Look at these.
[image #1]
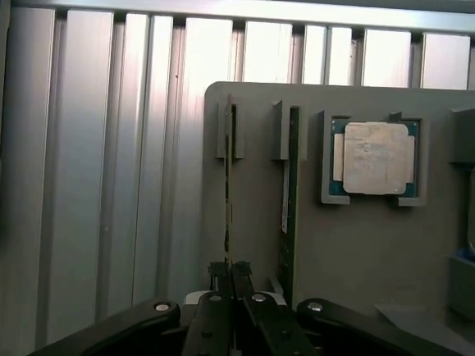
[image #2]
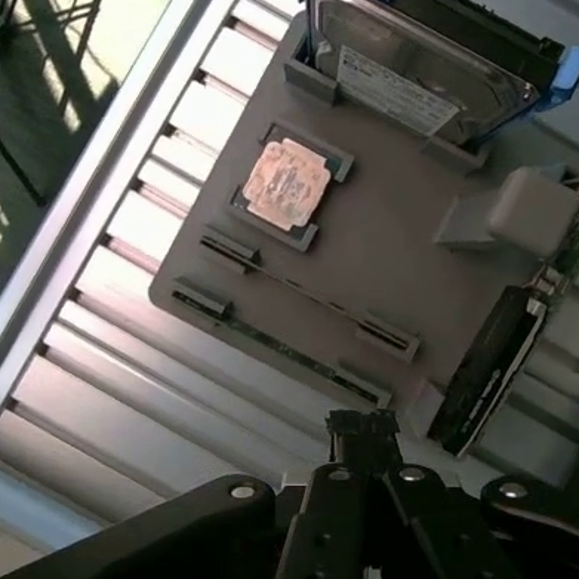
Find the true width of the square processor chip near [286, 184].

4.5cm

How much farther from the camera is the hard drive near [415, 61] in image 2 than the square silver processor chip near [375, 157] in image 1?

4.8cm

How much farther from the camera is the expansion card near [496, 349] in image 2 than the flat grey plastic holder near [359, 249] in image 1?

8.7cm

